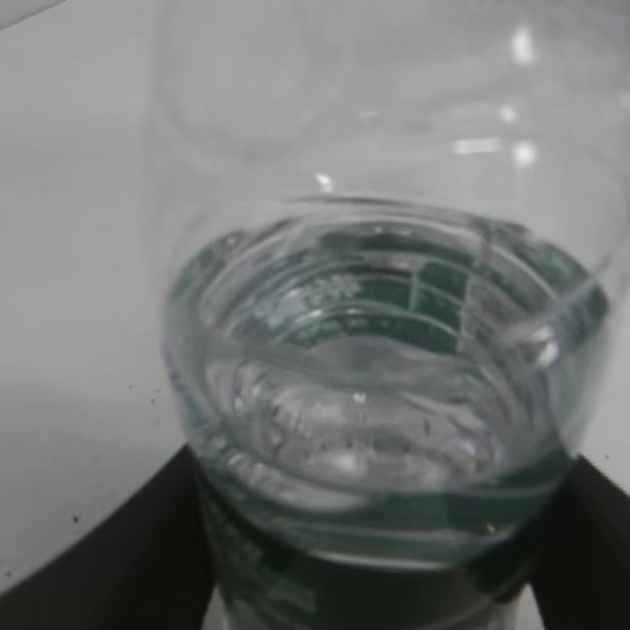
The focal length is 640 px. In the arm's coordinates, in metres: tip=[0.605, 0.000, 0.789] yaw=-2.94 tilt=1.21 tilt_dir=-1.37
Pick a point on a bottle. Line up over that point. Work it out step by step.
Bottle: pixel (386, 328)
Where the gripper would land: (372, 578)
Gap right in the picture ≈ 0.004 m
Gap up in the picture ≈ 0.081 m
Picture right, in the arm's axes = (cos(yaw), sin(yaw)) = (cos(-2.94), sin(-2.94)) = (-0.980, -0.200)
Picture up, in the arm's axes = (-sin(yaw), cos(yaw)) = (0.200, -0.980)
Move = gap right × picture right + gap up × picture up = 0.004 × (-0.980, -0.200) + 0.081 × (0.200, -0.980) = (0.012, -0.080) m
Goal = tip + move = (0.605, 0.000) + (0.012, -0.080) = (0.617, -0.080) m
Length of the move = √(0.012² + (-0.080)²) = 0.081 m
Lined up already (within 0.02 m)? 0.081 ≥ 0.02, so no
